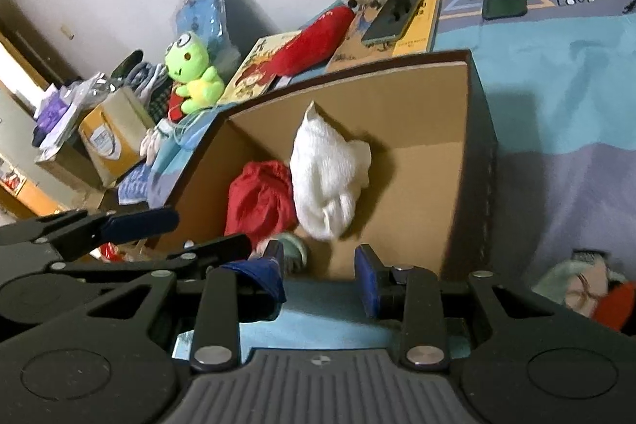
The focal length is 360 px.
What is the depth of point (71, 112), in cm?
93.1
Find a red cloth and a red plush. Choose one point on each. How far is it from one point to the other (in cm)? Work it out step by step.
Red cloth: at (259, 195), depth ≈ 38.6 cm
Red plush: at (317, 40), depth ≈ 60.1 cm
Difference in the image plane ≈ 25.5 cm
Depth difference = 60.1 − 38.6 = 21.5 cm
Straight-line distance = √(difference in the image plane² + depth difference²) = √(25.5² + 21.5²) = 33.4 cm
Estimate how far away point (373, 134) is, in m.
0.389
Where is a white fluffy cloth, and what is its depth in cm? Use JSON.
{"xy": [327, 171], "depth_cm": 33.1}
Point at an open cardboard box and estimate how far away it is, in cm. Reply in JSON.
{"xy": [468, 98], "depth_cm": 23.1}
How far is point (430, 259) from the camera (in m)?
0.288
